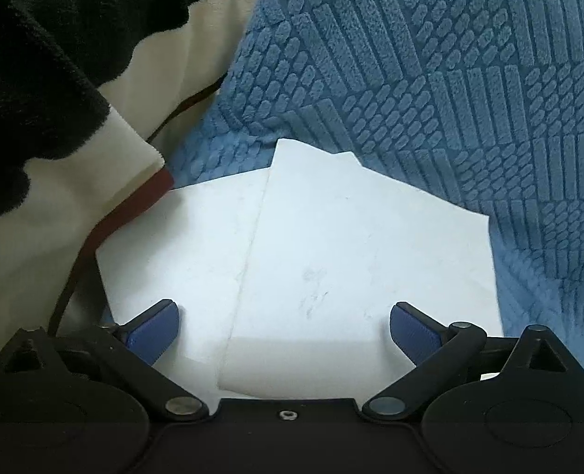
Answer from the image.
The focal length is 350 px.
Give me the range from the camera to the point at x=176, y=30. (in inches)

6.2 in

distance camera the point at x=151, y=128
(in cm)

19.7 cm

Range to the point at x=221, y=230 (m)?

0.193 m

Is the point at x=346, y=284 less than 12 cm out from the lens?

no

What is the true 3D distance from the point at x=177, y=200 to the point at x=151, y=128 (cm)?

5.2 cm

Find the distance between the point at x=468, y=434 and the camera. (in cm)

4.9 cm

